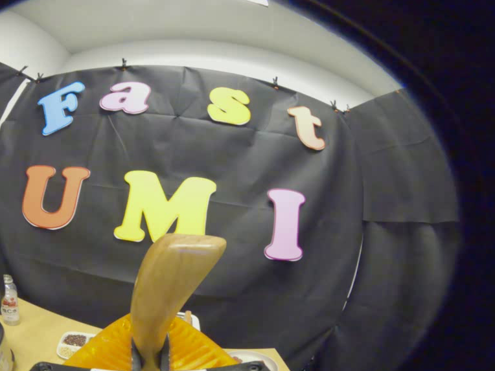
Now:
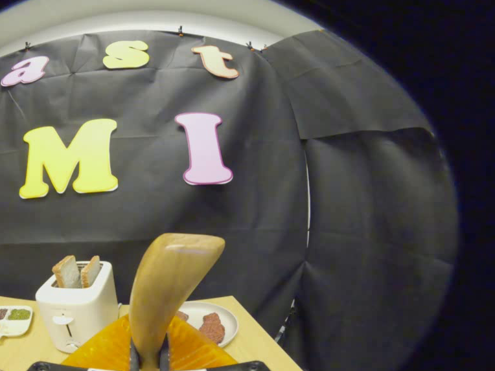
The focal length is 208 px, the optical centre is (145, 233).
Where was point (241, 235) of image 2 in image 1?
[294, 301]
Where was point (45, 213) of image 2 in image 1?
[136, 256]
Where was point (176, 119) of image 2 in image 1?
[268, 193]
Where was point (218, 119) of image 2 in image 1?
[302, 198]
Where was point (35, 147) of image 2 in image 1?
[136, 191]
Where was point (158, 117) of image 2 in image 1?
[253, 187]
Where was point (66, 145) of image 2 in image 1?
[167, 197]
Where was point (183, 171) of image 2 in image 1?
[265, 245]
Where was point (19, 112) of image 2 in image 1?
[121, 146]
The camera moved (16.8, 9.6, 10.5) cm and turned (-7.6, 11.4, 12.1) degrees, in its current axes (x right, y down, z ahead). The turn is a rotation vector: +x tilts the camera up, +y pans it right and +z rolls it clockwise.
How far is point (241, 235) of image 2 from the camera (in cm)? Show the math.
Same point in image 1: (294, 301)
Lens distortion: too large to triangulate
Depth by eye ≈ 67.9 cm
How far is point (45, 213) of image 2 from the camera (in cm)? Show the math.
Same point in image 1: (136, 256)
Lens distortion: too large to triangulate
Depth by eye ≈ 64.4 cm
